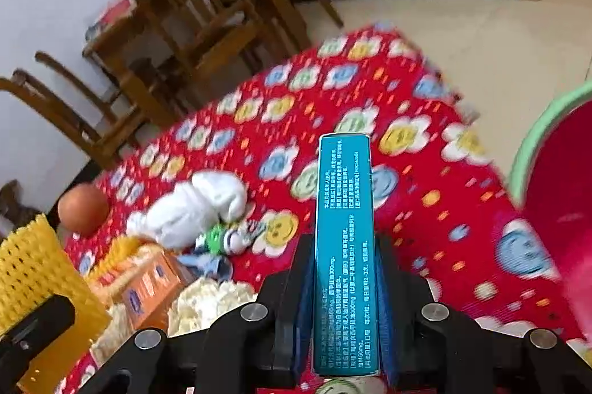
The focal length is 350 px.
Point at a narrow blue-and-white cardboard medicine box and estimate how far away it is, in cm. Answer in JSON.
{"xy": [344, 254], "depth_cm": 10.7}
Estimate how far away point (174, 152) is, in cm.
40.2
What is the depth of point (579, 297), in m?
0.313
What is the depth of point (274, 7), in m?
1.402
